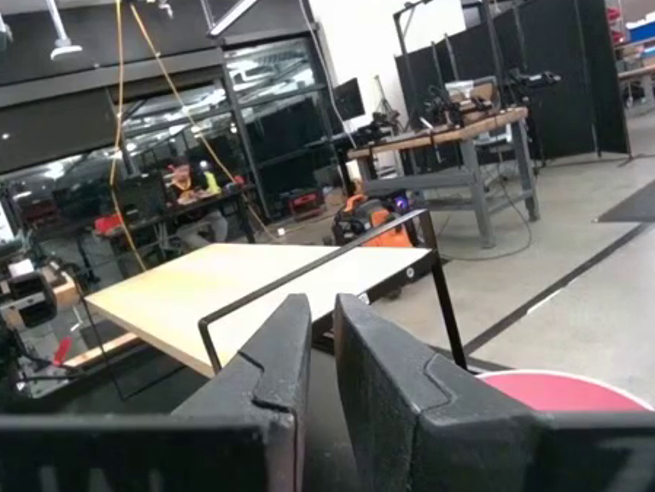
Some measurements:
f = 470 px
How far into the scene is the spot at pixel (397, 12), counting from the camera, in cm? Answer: around 448 centimetres
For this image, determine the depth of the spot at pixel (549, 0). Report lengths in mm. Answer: around 4622 millimetres
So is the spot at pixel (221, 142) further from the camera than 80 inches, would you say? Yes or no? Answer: yes
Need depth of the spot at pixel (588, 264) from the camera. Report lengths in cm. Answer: around 274 centimetres
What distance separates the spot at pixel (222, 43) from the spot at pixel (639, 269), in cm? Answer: around 409 centimetres
